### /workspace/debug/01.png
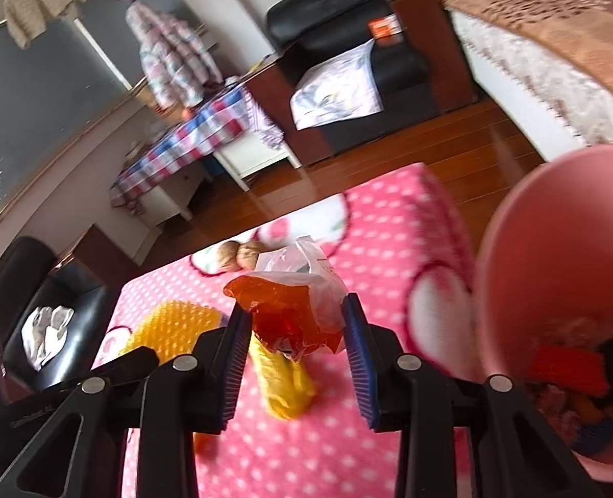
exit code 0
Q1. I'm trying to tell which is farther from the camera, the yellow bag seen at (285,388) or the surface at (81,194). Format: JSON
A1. {"value": "surface at (81,194)"}

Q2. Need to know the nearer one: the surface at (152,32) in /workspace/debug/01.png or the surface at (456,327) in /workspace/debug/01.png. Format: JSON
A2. {"value": "surface at (456,327) in /workspace/debug/01.png"}

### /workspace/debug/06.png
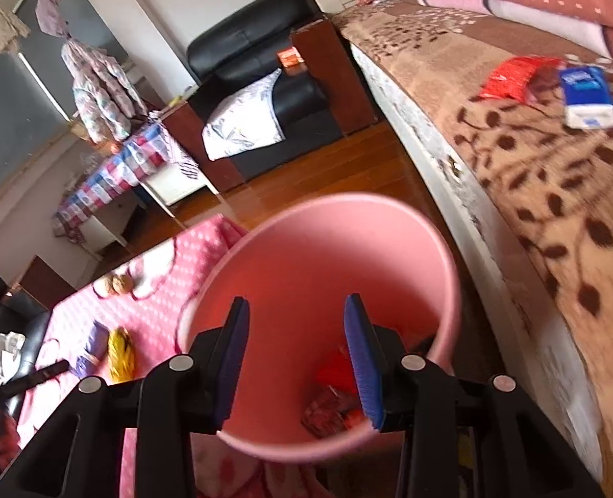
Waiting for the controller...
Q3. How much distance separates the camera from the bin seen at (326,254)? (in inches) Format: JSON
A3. {"value_in": 12.8}

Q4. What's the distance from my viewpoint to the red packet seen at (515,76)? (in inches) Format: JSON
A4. {"value_in": 9.4}

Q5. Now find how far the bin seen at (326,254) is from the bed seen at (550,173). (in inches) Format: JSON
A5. {"value_in": 9.2}

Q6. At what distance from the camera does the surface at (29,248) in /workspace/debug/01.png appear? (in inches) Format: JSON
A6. {"value_in": 46.3}

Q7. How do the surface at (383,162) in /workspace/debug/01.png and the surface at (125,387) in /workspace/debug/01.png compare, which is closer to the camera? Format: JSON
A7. {"value": "surface at (125,387) in /workspace/debug/01.png"}

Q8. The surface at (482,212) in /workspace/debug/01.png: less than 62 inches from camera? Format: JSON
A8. {"value": true}

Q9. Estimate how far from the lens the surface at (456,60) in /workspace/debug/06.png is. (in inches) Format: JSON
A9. {"value_in": 15.3}

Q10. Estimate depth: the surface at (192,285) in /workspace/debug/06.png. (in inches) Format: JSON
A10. {"value_in": 13.9}

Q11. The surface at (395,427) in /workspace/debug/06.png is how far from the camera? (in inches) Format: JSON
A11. {"value_in": 2.7}

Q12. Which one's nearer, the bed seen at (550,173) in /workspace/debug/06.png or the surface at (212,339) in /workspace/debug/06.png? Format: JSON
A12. {"value": "surface at (212,339) in /workspace/debug/06.png"}

